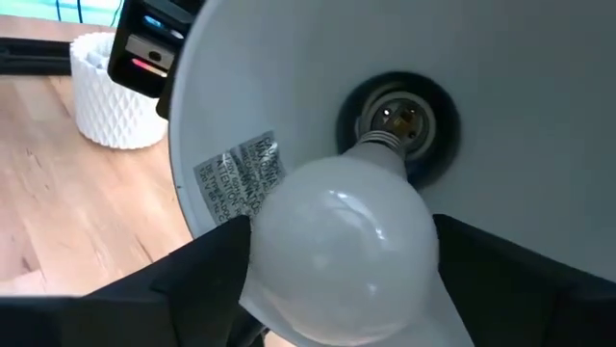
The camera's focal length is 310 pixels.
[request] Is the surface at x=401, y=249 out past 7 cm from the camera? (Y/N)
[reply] Y
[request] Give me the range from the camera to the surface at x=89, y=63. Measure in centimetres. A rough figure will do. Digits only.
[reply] 40
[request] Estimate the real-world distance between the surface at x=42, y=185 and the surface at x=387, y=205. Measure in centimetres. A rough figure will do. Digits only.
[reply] 45
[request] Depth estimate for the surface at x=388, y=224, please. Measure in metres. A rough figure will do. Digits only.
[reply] 0.09
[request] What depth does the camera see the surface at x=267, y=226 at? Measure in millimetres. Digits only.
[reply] 94
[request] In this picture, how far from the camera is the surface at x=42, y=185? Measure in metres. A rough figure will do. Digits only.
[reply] 0.37
